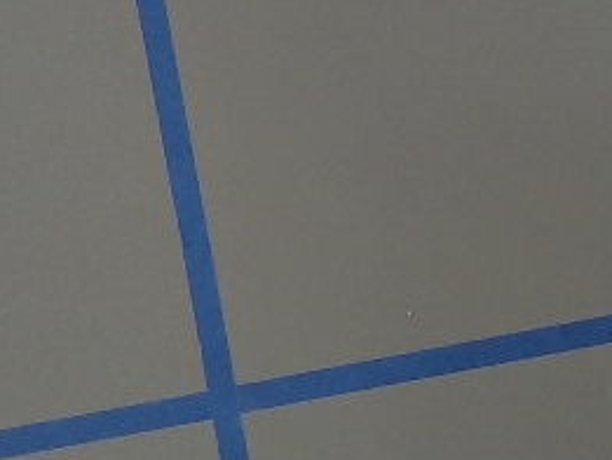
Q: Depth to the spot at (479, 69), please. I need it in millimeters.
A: It's roughly 385 millimetres from the lens.
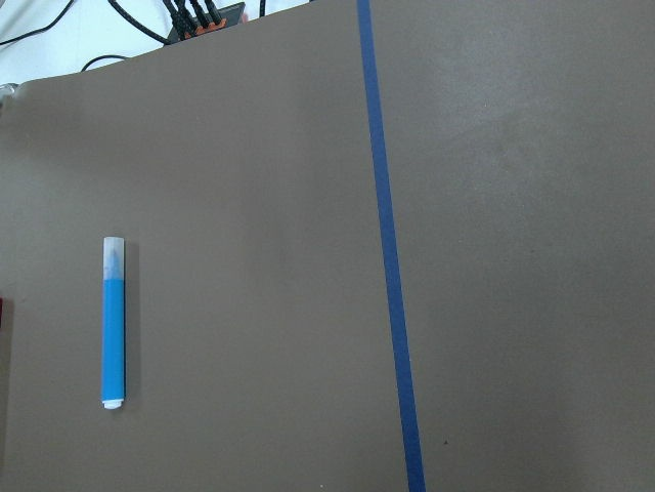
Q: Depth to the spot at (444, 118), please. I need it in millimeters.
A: It's roughly 337 millimetres from the lens.
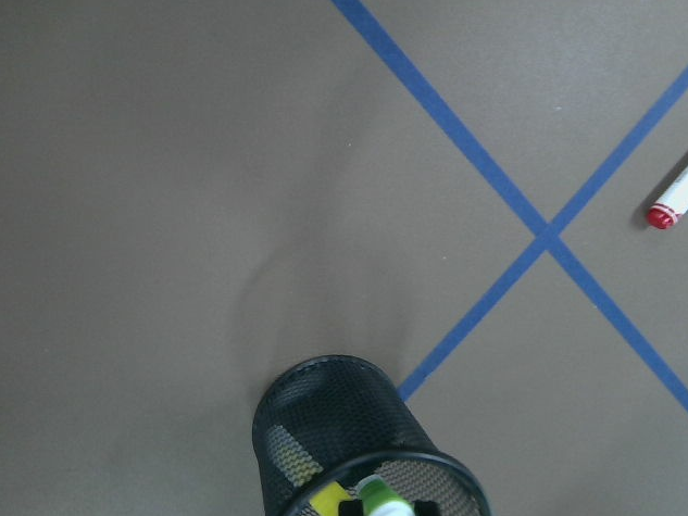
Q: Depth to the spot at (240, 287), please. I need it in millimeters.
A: It's roughly 246 millimetres from the lens.
